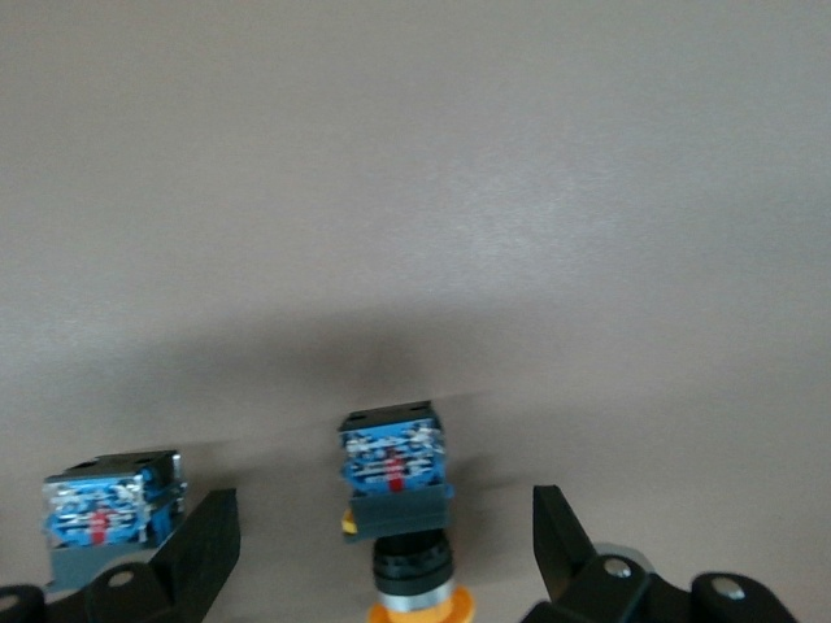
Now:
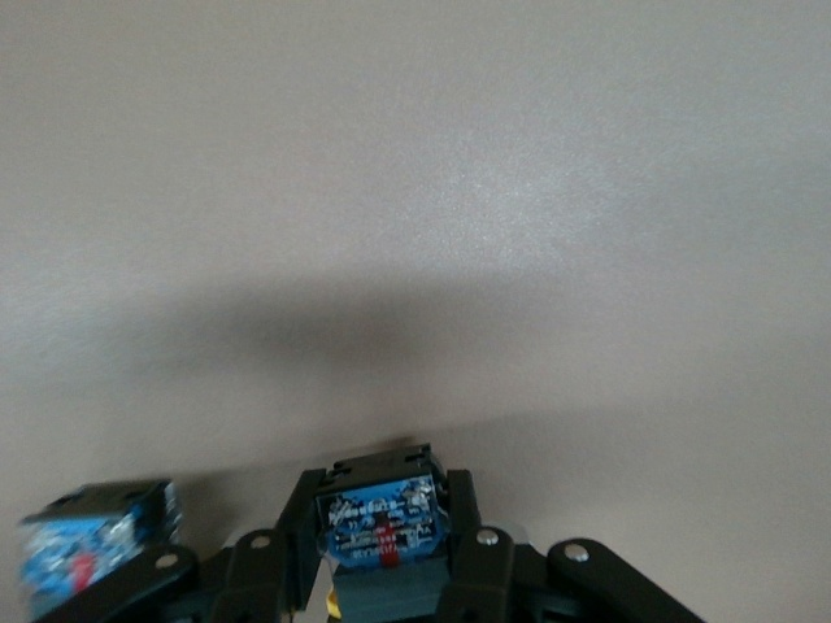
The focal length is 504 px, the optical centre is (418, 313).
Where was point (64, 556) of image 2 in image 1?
[82, 512]
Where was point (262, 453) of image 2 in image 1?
[261, 424]
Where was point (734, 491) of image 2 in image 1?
[694, 455]
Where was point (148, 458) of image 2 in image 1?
[157, 430]
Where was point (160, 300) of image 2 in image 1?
[169, 285]
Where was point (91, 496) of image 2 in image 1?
[105, 463]
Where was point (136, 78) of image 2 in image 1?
[150, 89]
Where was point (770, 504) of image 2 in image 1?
[727, 467]
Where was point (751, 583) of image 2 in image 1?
[712, 541]
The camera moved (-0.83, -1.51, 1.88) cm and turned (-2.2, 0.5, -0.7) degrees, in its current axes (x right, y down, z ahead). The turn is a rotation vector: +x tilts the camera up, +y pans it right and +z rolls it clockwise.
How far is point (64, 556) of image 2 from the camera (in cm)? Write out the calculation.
In image 1: (82, 512)
Lens distortion: small
With the camera's turn undone = (82, 512) rotated by (2.2, -0.5, 0.7) degrees = (78, 487)
Shift in y = 487 − 556 = -69 px
Pixels from centre = 487 − 313 = 174 px
Depth = (focal length × move down − pixels from centre × move ahead) / shift = (504 × (-1.51) − 174 × 1.88) / (-69) = (-761.04 − 327.12) / (-69) = -1088.16 / (-69) = 15.8 cm
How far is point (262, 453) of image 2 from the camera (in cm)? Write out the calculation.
In image 1: (261, 424)
Lens distortion: small
With the camera's turn undone = (261, 424) rotated by (2.2, -0.5, 0.7) degrees = (256, 402)
Shift in y = 402 − 453 = -51 px
Pixels from centre = 402 − 313 = 89 px
Depth = (focal length × move down − pixels from centre × move ahead) / shift = (504 × (-1.51) − 89 × 1.88) / (-51) = (-761.04 − 167.32) / (-51) = -928.36 / (-51) = 18.2 cm
